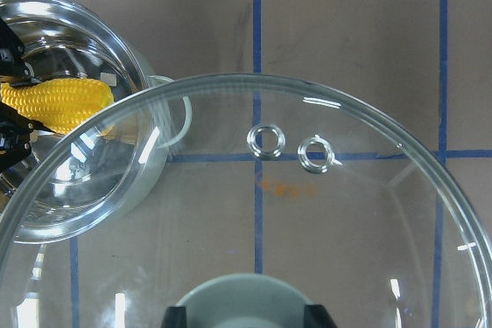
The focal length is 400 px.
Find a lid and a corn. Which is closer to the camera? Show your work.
Lid: at (288, 182), depth ≈ 49.6 cm
Corn: at (60, 103), depth ≈ 39.3 cm
Comparison: 39.3 < 49.6
Closer: corn
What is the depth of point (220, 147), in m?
0.492
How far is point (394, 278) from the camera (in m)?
0.505
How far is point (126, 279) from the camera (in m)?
0.491
